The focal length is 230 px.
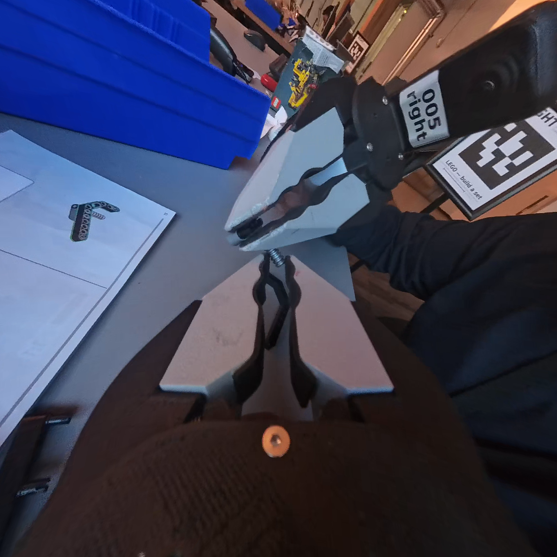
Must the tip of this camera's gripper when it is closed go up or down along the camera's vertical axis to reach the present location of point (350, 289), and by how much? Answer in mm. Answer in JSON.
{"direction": "down", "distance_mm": 30}

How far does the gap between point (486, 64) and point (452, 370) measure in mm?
251

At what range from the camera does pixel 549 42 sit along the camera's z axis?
102mm

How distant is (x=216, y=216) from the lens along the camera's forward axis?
25.3 centimetres

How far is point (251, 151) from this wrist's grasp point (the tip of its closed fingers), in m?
0.213

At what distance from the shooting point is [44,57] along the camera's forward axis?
0.167 m

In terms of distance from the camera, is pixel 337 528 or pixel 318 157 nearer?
pixel 337 528

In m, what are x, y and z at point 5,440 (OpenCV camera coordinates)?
(-0.115, 0.068, 0.098)

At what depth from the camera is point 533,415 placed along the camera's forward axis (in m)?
0.189

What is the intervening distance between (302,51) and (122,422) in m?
0.709

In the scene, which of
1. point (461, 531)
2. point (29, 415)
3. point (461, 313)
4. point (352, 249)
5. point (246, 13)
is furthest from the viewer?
point (246, 13)

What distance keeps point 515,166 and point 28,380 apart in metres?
1.042

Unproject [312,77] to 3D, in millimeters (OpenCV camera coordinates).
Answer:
(78, -466, 541)

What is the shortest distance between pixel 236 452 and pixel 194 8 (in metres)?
0.488

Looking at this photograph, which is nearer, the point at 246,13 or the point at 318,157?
the point at 318,157

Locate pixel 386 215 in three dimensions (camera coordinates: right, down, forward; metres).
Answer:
(0.174, -0.101, 0.376)

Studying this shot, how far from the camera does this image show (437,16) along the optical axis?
443.4cm

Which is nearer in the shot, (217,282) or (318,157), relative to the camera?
(318,157)

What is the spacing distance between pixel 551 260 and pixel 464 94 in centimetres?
22.2

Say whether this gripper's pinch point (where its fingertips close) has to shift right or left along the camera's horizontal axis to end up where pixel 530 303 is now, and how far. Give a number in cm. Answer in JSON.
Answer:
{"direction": "right", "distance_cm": 24.4}

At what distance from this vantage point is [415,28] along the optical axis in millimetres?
4676

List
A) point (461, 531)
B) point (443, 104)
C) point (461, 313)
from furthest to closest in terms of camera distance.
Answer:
point (461, 313), point (443, 104), point (461, 531)

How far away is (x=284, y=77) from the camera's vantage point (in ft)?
1.807

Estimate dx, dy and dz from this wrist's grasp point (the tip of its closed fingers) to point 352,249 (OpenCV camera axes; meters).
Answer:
(0.128, -0.036, 0.251)

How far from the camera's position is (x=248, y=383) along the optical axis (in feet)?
0.238

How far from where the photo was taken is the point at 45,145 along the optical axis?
7.49 inches
